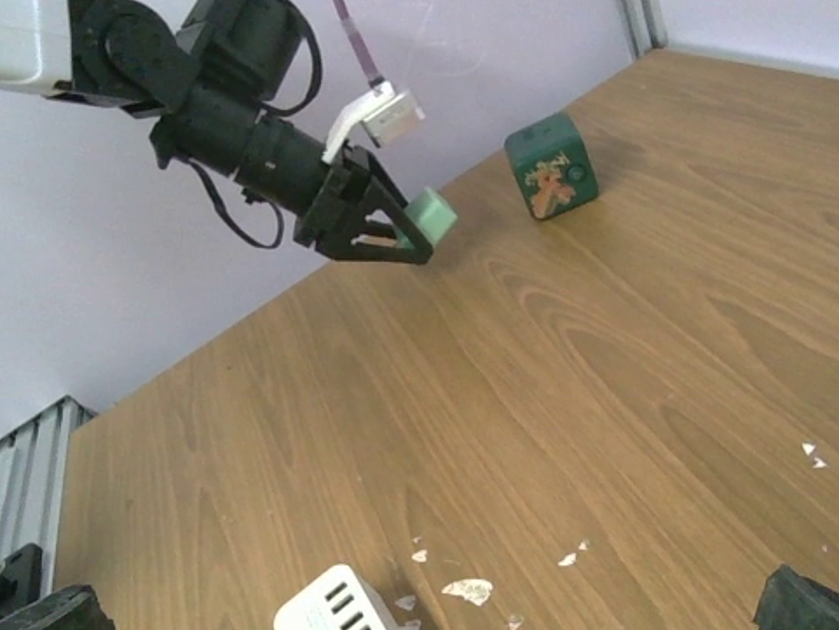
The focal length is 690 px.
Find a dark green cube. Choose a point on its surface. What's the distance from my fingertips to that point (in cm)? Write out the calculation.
Where the fingertips would meet: at (438, 621), depth ≈ 9.6 cm
Dark green cube: at (546, 152), depth ≈ 51.1 cm
Ahead = object depth - fingertip depth = 51.1 - 9.6 = 41.5 cm
Right of the fingertips ≈ 8.3 cm
Down from the fingertips ≈ -20.8 cm
Total distance = √(ahead² + right² + down²) = √(41.5² + 8.3² + (-20.8)²) = 47.2 cm
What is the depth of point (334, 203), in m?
0.47
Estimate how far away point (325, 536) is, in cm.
41.4
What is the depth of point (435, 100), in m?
0.68
